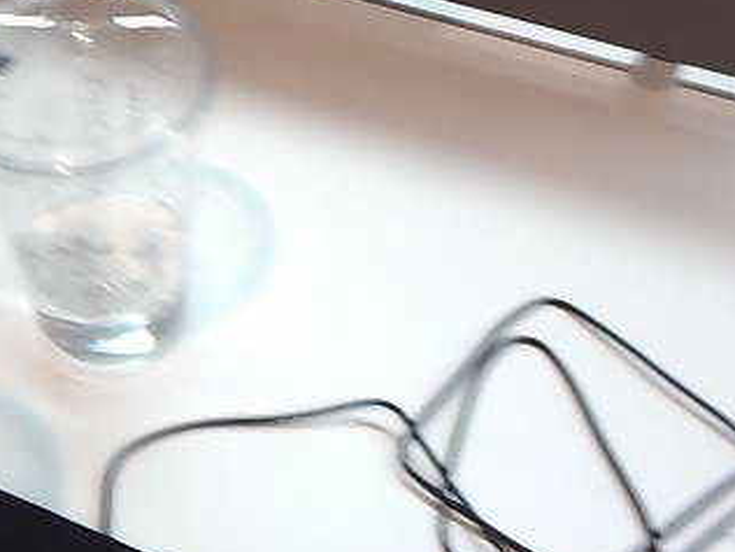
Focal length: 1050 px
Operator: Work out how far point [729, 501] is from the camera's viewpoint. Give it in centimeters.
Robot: Roughly 43.6 cm.
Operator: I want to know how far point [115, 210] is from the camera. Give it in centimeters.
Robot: Roughly 35.4 cm.
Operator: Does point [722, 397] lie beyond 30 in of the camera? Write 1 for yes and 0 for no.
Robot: 0
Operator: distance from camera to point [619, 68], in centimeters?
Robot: Roughly 58.7 cm.
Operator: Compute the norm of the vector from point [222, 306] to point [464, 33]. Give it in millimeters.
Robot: Roughly 229 mm.
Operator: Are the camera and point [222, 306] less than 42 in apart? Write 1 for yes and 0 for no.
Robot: 1
